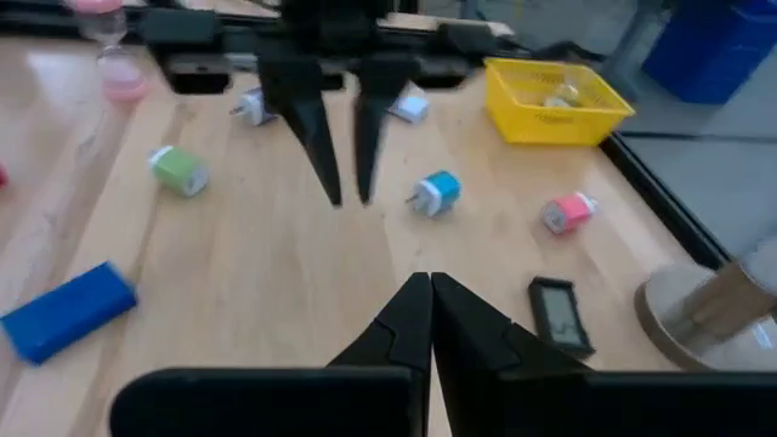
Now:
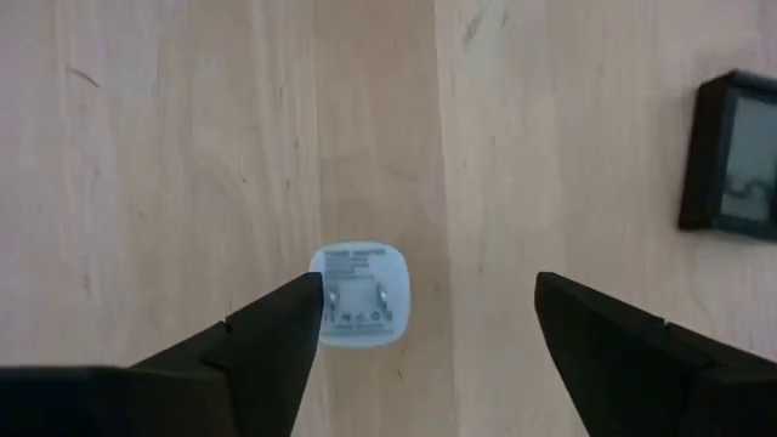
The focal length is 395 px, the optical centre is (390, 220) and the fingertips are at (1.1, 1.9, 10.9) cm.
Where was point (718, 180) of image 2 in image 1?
[547, 327]
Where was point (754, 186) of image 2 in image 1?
[566, 327]
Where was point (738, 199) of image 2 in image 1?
[561, 334]
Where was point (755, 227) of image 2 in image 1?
[575, 347]
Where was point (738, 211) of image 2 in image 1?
[564, 340]
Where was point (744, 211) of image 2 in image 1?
[567, 340]
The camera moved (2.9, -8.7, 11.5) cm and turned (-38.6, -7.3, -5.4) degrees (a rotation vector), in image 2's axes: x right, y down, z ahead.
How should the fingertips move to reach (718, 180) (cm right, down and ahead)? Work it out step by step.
In image 1: (547, 327)
Lens distortion: small
Without the rotation = (547, 327) rotated by (38.6, 7.3, 5.4) degrees = (619, 66)
Parallax in y = 66 - 180 = -114 px
Pixels from centre = 66 - 220 = -154 px
Depth = (focal length * move down - pixels from centre * move ahead) / parallax = (395 * (-8.7) - (-154) * 11.5) / (-114) = (-3436.5 - (-1771)) / (-114) = -1665.5 / (-114) = 14.6 cm
Right of the camera: about 12.3 cm
Down from the camera: about -1.5 cm
From the fingertips = (right, down, depth) - fingertips = (12.3, -1.5, 14.6) - (1.1, 1.9, 10.9) = (11.2, -3.4, 3.7) cm
Would closing now pinch that exact spot? no
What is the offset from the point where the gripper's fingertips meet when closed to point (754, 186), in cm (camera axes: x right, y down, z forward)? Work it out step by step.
In image 1: (566, 327)
Lens distortion: small
Without the rotation = (566, 327) rotated by (38.6, 7.3, 5.4) degrees = (641, 68)
Parallax in y = 68 - 186 = -118 px
Pixels from centre = 68 - 220 = -152 px
Depth = (focal length * move down - pixels from centre * move ahead) / parallax = (395 * (-8.7) - (-152) * 11.5) / (-118) = (-3436.5 - (-1748)) / (-118) = -1688.5 / (-118) = 14.3 cm
Right of the camera: about 13.4 cm
Down from the camera: about -1.2 cm
From the fingertips = (right, down, depth) - fingertips = (13.4, -1.2, 14.3) - (1.1, 1.9, 10.9) = (12.3, -3.1, 3.4) cm
Would closing now pinch that exact spot? no
